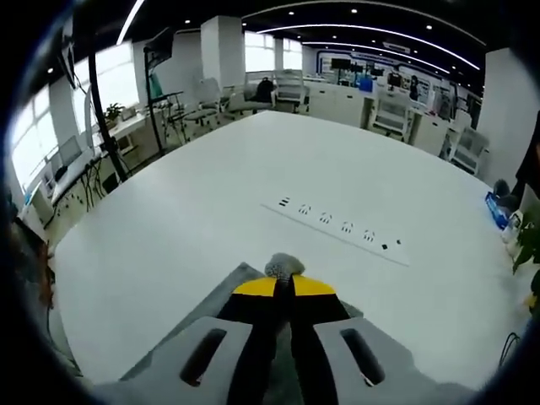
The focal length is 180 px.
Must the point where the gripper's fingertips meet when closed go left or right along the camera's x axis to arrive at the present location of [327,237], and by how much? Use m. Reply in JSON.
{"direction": "right", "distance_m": 0.066}

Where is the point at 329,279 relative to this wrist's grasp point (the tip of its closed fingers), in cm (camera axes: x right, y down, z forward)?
(5.7, 5.9, 9.3)

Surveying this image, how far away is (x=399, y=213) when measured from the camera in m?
0.310

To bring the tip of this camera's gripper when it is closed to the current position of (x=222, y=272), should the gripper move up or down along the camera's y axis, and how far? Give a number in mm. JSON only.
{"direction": "down", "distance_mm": 54}

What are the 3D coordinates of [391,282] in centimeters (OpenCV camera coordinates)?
(16.6, 12.7, 20.3)

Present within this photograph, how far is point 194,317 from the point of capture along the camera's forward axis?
17.2cm

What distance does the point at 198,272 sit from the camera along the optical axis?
22.6 cm

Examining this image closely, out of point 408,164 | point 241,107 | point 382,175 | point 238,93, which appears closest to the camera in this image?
point 382,175

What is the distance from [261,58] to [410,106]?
185.61 inches

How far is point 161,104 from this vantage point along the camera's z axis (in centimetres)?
163.4

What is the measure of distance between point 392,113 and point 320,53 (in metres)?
5.619

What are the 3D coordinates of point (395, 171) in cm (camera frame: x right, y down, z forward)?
(33.2, -7.2, 43.1)

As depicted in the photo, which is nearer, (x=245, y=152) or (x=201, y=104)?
(x=245, y=152)

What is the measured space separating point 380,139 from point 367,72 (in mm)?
5471

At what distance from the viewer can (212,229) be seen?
0.290m

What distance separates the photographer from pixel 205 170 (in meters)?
0.440

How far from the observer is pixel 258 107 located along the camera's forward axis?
2.133m

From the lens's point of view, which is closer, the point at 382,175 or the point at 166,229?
the point at 166,229

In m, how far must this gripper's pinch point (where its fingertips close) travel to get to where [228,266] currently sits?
0.148

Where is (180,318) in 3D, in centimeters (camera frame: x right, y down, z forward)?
(-13.1, 16.2, 16.8)

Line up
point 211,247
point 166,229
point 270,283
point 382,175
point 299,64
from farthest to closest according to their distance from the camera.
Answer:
point 299,64
point 382,175
point 166,229
point 211,247
point 270,283

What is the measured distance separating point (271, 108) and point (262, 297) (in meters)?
2.440

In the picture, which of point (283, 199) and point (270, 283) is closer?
point (270, 283)

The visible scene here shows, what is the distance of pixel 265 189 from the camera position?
1.222 ft

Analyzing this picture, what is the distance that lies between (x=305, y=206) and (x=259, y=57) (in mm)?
5877

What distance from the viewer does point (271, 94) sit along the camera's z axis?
2220mm

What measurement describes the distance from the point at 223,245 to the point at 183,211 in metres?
0.130
